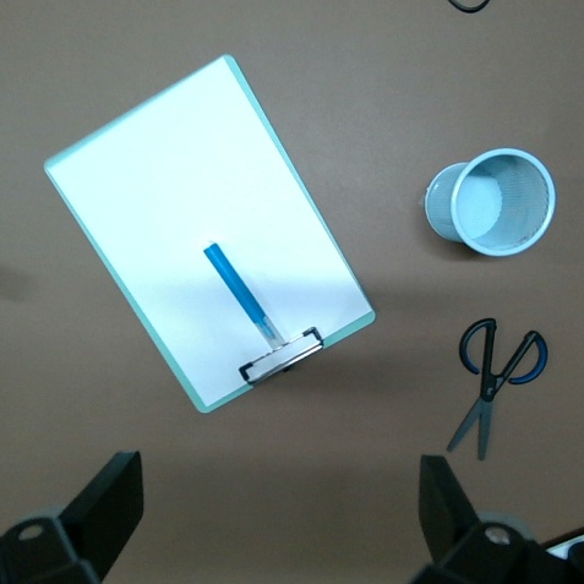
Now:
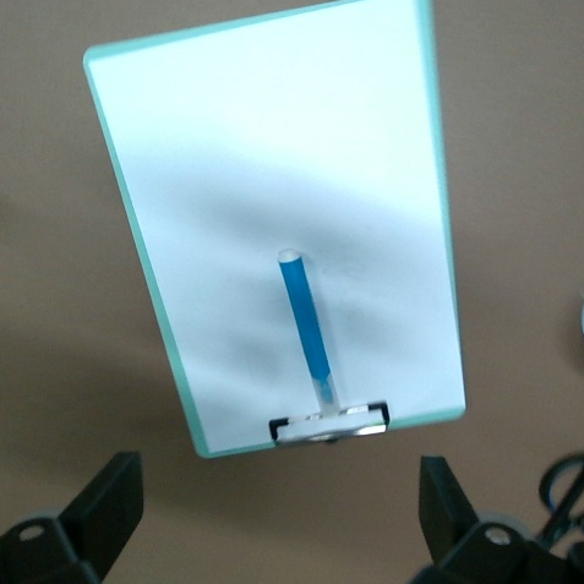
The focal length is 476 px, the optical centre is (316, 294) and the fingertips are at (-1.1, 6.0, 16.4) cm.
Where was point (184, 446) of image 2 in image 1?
[188, 408]
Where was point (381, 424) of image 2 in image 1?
[317, 343]
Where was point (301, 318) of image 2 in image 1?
[232, 284]
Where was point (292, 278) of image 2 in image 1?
[215, 258]
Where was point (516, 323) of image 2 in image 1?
[384, 240]
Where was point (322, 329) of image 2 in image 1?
[250, 288]
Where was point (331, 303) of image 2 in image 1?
[248, 268]
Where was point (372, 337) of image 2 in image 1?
[285, 284]
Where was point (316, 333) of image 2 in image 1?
[245, 291]
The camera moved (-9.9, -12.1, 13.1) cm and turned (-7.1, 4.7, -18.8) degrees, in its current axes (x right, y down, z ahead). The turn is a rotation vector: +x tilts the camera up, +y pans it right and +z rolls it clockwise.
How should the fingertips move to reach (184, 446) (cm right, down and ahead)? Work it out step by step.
Same point in image 1: (188, 408)
Lens distortion: small
With the camera's turn undone = (188, 408) rotated by (7.1, -4.7, 18.8) degrees = (127, 297)
Disparity in y = 297 - 446 = -149 px
Pixels from centre = 297 - 294 = 3 px
Depth = (focal length * move down - pixels from centre * move ahead) / disparity = (476 * (-12.1) - 3 * 13.1) / (-149) = (-5759.6 - 39.3) / (-149) = -5798.9 / (-149) = 38.9 cm
Right of the camera = (x - centre x) * depth / focal length = (184 - 316) * 38.9 / 476 = -10.8 cm
Down from the camera = (y - centre y) * depth / focal length = (446 - 294) * 38.9 / 476 = 12.4 cm
From the fingertips = (right, down, depth) - fingertips = (-10.8, 12.4, 38.9) - (-1.1, 6.0, 16.4) = (-9.7, 6.4, 22.5) cm
If I closed now, would that point be between the fingertips? no
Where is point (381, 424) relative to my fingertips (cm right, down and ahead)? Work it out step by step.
Same point in image 1: (317, 343)
Lens distortion: small
With the camera's turn undone = (317, 343) rotated by (7.1, -4.7, 18.8) degrees = (272, 276)
Disparity in y = 276 - 424 = -148 px
Pixels from centre = 276 - 294 = -18 px
Depth = (focal length * move down - pixels from centre * move ahead) / disparity = (476 * (-12.1) - (-18) * 13.1) / (-148) = (-5759.6 - (-235.8)) / (-148) = -5523.8 / (-148) = 37.3 cm
Right of the camera = (x - centre x) * depth / focal length = (381 - 316) * 37.3 / 476 = 5.1 cm
Down from the camera = (y - centre y) * depth / focal length = (424 - 294) * 37.3 / 476 = 10.2 cm
From the fingertips = (right, down, depth) - fingertips = (5.1, 10.2, 37.3) - (-1.1, 6.0, 16.4) = (6.2, 4.2, 20.9) cm
If I closed now, would that point be between the fingertips? no
